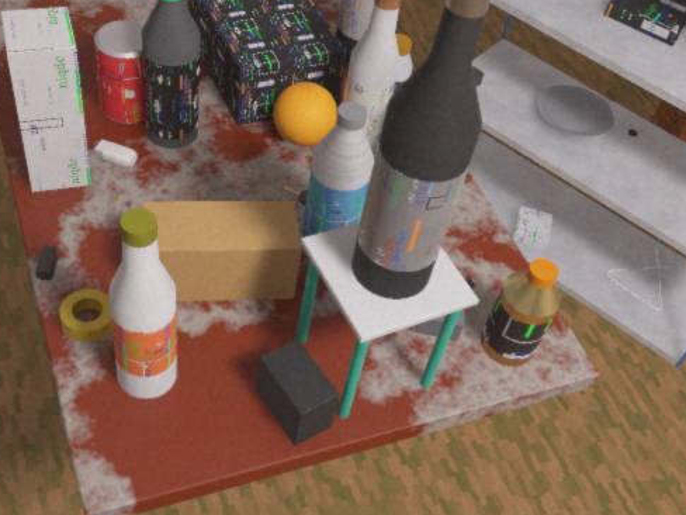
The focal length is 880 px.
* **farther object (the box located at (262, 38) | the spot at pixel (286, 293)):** the box located at (262, 38)
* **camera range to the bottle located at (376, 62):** 1.051 meters
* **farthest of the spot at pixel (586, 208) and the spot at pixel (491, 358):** the spot at pixel (586, 208)
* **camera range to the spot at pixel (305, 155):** 1.152 meters
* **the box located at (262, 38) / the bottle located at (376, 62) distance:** 0.181 meters
